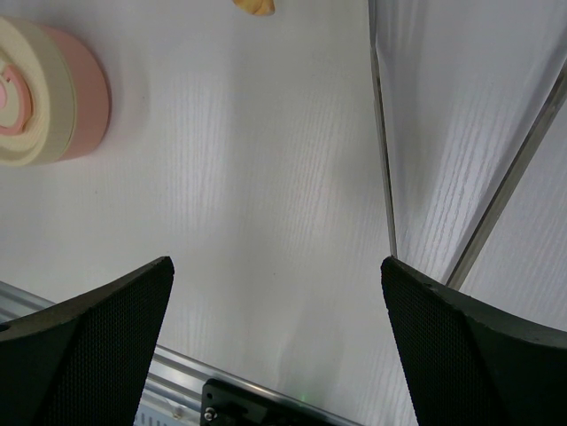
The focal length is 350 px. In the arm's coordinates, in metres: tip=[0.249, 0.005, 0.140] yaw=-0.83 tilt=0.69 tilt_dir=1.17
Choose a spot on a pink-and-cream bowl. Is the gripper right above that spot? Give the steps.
Pink-and-cream bowl: pixel (54, 89)
Spot straight below the gripper: (331, 203)
Offset right in the image ≈ -0.205 m
Offset up in the image ≈ 0.084 m
Image right, in the arm's axes = (cos(yaw), sin(yaw)) = (cos(-0.83), sin(-0.83)) = (0.675, -0.738)
Image up, in the arm's axes = (-sin(yaw), cos(yaw)) = (0.738, 0.675)
Move = offset right · image right + offset up · image up = -0.205 · (0.675, -0.738) + 0.084 · (0.738, 0.675) = (-0.076, 0.208) m
Goal = tip + move = (0.249, 0.005) + (-0.076, 0.208) = (0.173, 0.213) m
Distance to move = √((-0.076)² + 0.208²) = 0.221 m
Lined up (within 0.02 m)? 0.221 ≥ 0.02, so no
